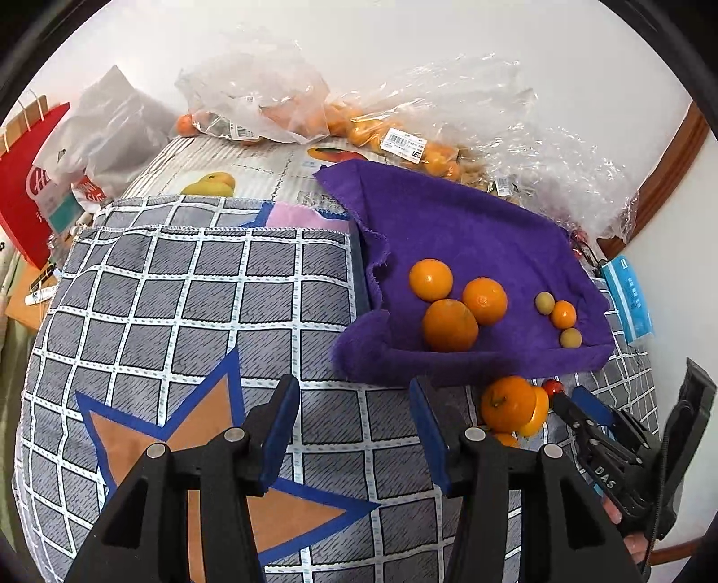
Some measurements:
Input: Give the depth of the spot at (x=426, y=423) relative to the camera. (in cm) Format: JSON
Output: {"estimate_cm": 8.7}
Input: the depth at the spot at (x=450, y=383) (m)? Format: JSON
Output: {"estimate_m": 0.180}
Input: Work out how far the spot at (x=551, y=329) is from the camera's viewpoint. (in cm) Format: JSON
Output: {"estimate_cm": 24.5}
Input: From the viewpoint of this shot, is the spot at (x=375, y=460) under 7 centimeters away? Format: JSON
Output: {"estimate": false}
